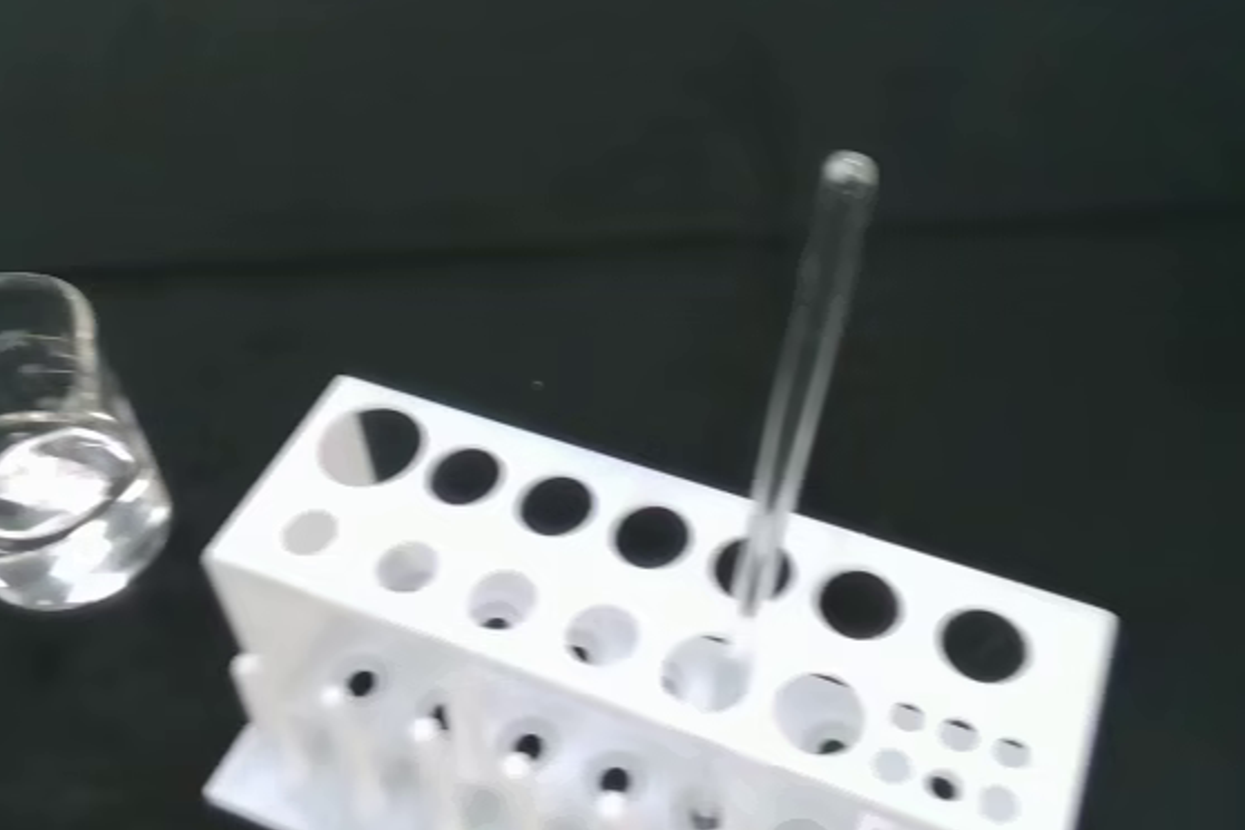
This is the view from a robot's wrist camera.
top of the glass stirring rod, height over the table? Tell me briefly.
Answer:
Its top is 24.7 centimeters up.
